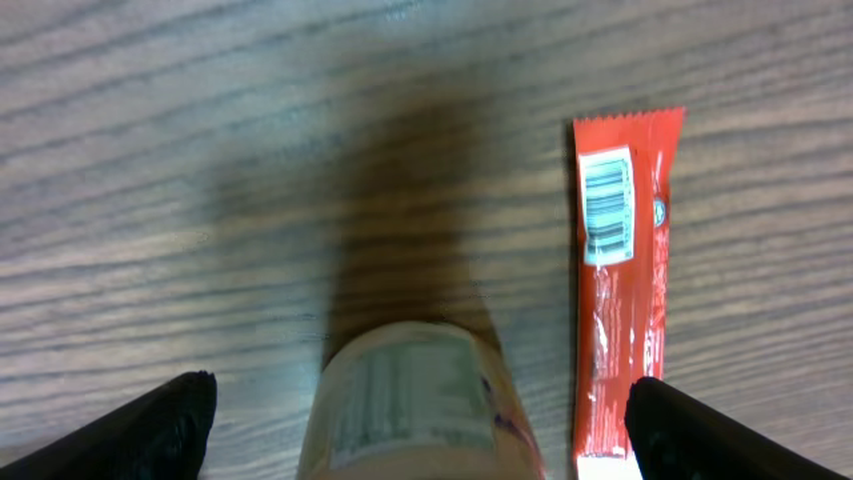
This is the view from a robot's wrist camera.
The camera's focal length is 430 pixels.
What is the projected distance from the fingertips to the small packet along the approach direction? Roughly is fine. Tell me briefly.
Approximately 5 cm.
Give the two-axis move, ignoring depth, that centers the gripper on the small packet. Roughly is fine. Tell me briefly.
6 cm to the right and 5 cm up should do it.
